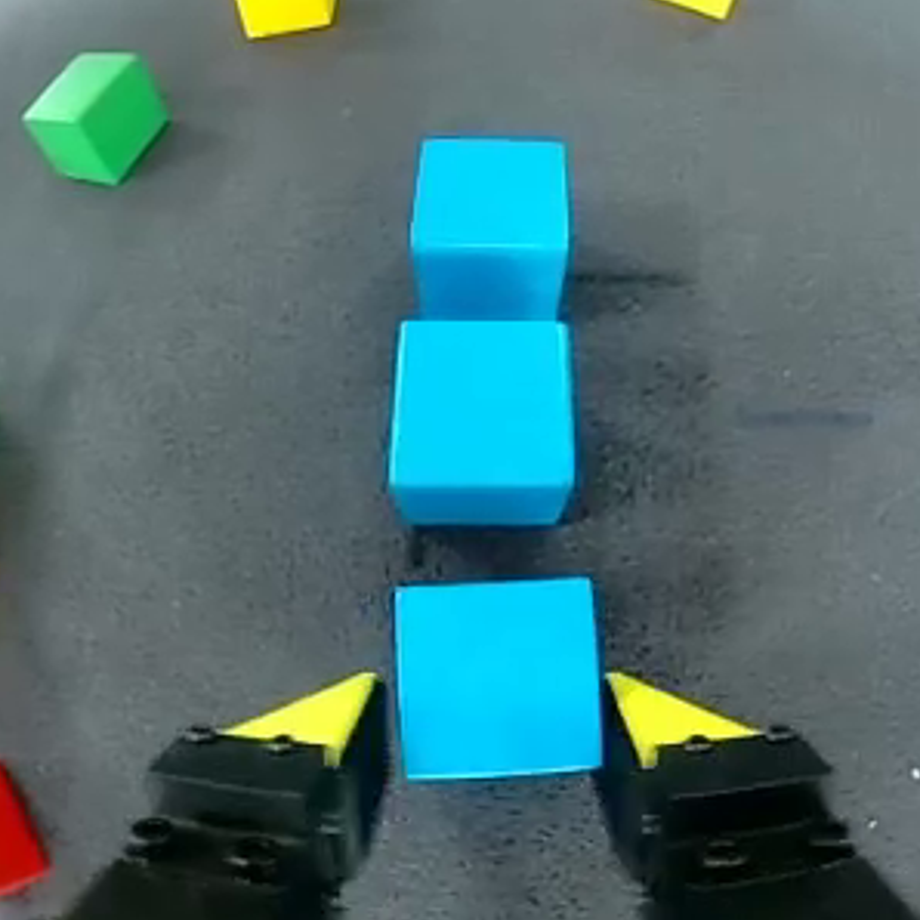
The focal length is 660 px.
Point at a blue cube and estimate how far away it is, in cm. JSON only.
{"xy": [498, 656], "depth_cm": 9.4}
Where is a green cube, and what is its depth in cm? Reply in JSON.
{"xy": [100, 115], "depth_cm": 14.2}
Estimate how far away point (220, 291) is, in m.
0.15
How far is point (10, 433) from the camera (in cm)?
13.3
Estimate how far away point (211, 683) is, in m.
0.12
